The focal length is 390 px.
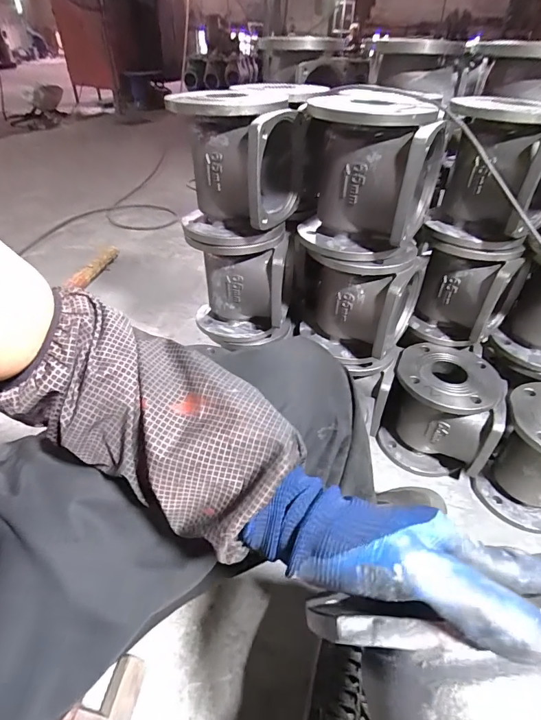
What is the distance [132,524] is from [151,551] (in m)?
0.02

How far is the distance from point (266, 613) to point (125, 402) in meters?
0.50

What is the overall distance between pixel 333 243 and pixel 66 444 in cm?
48.5

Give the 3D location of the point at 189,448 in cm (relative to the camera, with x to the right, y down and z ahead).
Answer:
(-4.8, 5.2, 23.3)

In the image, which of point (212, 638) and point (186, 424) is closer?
point (186, 424)

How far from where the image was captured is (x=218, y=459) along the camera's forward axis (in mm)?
229

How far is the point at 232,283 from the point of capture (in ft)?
2.31

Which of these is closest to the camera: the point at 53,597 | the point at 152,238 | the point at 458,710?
the point at 458,710

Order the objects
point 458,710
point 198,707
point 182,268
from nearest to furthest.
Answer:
point 458,710 < point 198,707 < point 182,268

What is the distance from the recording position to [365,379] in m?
0.73

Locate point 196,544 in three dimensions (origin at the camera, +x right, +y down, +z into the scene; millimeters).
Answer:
(-55, 138, 293)

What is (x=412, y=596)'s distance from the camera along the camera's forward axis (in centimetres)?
18.3

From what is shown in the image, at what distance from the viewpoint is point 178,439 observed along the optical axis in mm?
238

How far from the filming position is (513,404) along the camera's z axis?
66.2 centimetres

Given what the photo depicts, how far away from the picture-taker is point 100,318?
260 millimetres

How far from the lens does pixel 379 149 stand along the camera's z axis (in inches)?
19.90

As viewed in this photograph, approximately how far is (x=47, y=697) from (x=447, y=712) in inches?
10.24

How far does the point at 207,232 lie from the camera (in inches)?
25.25

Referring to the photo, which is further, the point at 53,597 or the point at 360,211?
the point at 360,211

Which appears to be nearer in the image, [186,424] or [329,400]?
[186,424]

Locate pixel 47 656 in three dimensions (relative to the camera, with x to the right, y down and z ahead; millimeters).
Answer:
(-151, 202, 267)

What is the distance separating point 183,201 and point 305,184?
1359 mm

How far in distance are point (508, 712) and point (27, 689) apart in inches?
11.74
